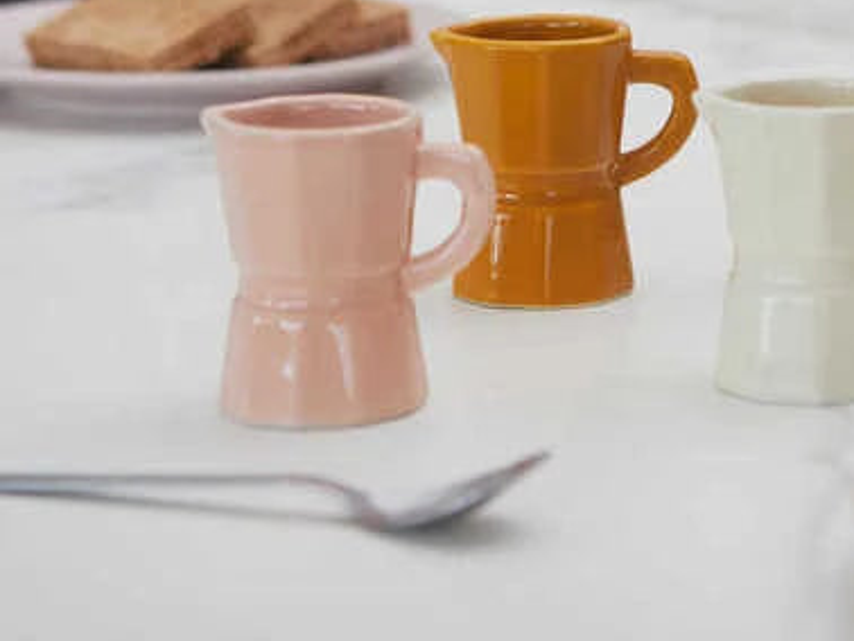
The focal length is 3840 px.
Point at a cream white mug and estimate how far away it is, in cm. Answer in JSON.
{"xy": [828, 233], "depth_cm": 98.2}
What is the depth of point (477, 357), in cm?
102.2
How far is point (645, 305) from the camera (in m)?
1.069
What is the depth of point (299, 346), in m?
0.972
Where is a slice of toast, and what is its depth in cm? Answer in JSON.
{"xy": [143, 30], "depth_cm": 128.9}
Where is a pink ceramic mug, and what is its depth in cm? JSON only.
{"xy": [333, 253], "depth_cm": 97.1}
